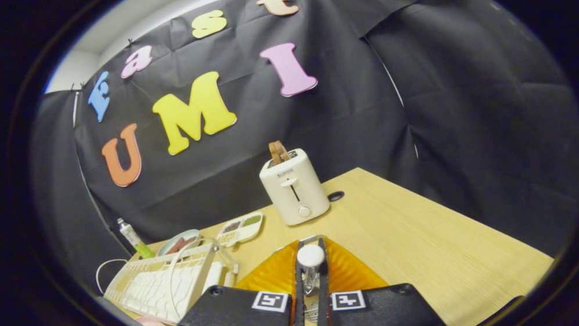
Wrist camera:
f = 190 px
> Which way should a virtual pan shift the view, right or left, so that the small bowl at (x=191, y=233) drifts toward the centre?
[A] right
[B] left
[B]
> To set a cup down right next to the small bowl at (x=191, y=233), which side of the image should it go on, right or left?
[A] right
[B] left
[B]
